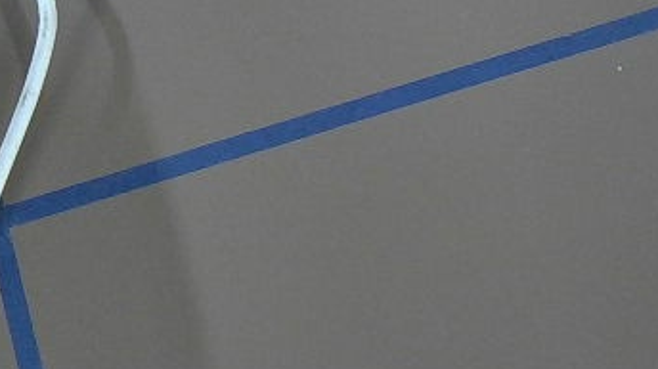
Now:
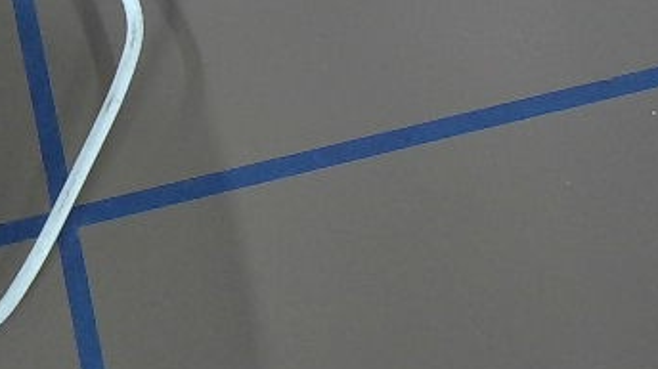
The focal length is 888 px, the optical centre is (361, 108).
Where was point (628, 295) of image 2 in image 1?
[599, 267]
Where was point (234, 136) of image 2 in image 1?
[167, 123]
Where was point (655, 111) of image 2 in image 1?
[621, 66]
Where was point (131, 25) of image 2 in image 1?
[43, 14]
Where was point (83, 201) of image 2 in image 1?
[9, 201]
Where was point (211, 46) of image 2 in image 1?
[138, 29]
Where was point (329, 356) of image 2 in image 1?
[278, 349]
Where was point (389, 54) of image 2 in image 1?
[328, 24]
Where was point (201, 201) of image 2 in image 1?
[136, 194]
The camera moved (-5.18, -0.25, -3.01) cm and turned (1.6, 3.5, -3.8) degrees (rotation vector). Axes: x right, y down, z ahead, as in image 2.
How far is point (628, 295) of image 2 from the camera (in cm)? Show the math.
In image 1: (599, 267)
Lens distortion: small
Without the rotation = (599, 267) rotated by (-1.6, -3.5, 3.8) degrees = (531, 304)
Parallax in x = 531 - 628 = -97 px
Pixels from centre = 531 - 361 = 170 px
Depth = (focal length * move right - pixels from centre * move ahead) / parallax = (888 * (-5.18) - 170 * (-3.01)) / (-97) = (-4599.84 - (-511.7)) / (-97) = -4088.14 / (-97) = 42.1 cm
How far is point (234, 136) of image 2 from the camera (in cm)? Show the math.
In image 1: (167, 123)
Lens distortion: small
Without the rotation = (167, 123) rotated by (-1.6, -3.5, 3.8) degrees = (108, 133)
Parallax in x = 108 - 234 = -126 px
Pixels from centre = 108 - 361 = -253 px
Depth = (focal length * move right - pixels from centre * move ahead) / parallax = (888 * (-5.18) - (-253) * (-3.01)) / (-126) = (-4599.84 - 761.53) / (-126) = -5361.37 / (-126) = 42.6 cm
